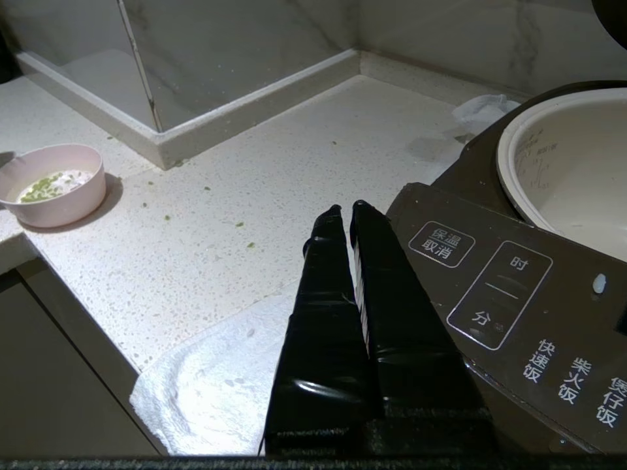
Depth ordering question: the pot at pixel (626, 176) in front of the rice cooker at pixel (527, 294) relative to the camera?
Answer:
no
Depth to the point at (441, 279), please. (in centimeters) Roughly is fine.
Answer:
Roughly 16 cm.
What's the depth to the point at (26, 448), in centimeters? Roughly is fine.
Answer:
Roughly 66 cm.
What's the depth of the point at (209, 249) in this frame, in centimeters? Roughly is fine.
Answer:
The point at (209, 249) sits about 46 cm away.
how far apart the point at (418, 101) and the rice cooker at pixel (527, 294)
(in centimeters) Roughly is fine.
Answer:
It's about 62 cm.
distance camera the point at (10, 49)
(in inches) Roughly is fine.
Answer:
About 32 in.
